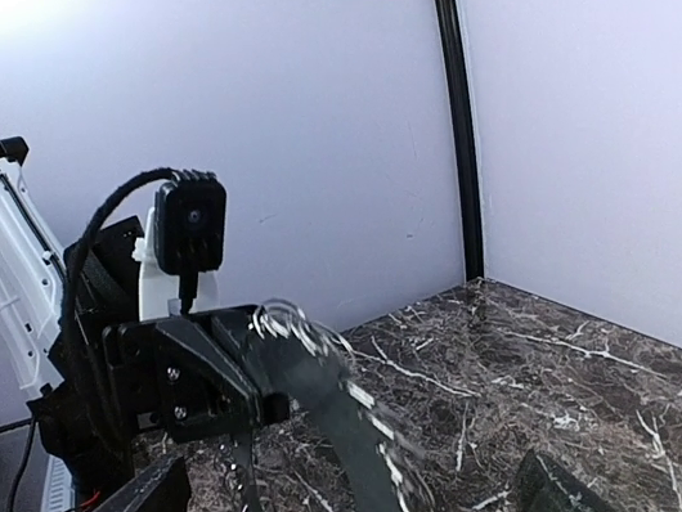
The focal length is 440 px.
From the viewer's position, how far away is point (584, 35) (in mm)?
547

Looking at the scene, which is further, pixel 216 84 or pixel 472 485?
pixel 216 84

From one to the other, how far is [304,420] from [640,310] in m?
0.538

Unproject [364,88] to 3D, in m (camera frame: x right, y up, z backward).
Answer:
(0.041, 0.296, -0.741)

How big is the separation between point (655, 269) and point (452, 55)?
54.4cm

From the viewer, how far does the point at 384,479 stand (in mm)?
104

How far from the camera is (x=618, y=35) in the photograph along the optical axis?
1.627 feet

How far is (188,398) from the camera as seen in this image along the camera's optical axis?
0.680 feet

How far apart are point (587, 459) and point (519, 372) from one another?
182 millimetres

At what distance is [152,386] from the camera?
21.6 cm

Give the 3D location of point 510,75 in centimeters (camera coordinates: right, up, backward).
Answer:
(30.2, 32.5, -70.8)

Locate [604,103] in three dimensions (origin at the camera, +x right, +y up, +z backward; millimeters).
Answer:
(396, 232, -559)

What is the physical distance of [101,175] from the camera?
57.1cm

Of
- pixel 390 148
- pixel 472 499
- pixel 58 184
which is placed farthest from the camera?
pixel 390 148

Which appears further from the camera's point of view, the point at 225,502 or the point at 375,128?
the point at 375,128

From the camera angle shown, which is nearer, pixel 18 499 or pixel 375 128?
pixel 18 499

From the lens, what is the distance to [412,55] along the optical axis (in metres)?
0.773

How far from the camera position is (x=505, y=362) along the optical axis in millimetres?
577

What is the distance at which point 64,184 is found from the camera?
0.548 meters

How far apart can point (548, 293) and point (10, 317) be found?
0.828 m

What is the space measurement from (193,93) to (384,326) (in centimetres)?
48.7

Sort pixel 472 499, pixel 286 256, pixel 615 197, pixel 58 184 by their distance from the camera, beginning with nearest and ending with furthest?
pixel 472 499 → pixel 58 184 → pixel 615 197 → pixel 286 256

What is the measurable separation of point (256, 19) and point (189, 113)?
0.187 meters
